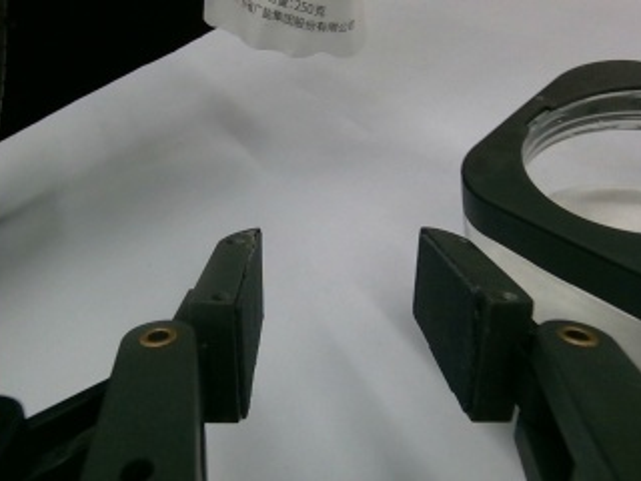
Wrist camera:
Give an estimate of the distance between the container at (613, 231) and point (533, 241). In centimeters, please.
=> Approx. 1.7 cm
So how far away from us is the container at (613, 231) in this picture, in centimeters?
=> Approx. 10.0 cm
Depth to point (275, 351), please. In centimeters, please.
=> Approx. 19.5 cm
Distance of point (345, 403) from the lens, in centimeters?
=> Approx. 17.2 cm
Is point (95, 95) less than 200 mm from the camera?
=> No
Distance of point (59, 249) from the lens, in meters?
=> Approx. 0.283 m
